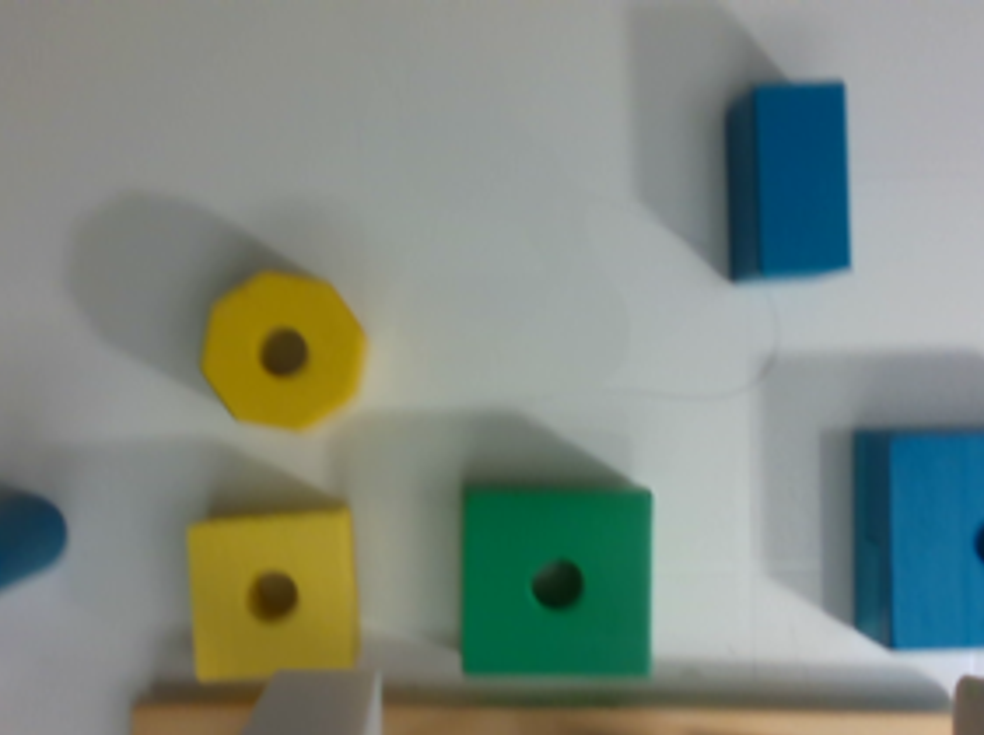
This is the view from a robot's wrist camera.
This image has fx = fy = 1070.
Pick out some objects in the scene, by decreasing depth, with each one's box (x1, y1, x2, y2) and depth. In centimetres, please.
yellow octagonal block: [203, 273, 368, 430]; 36.1 cm
green square block: [462, 486, 651, 676]; 34.8 cm
blue square block: [725, 84, 851, 280]; 33.7 cm

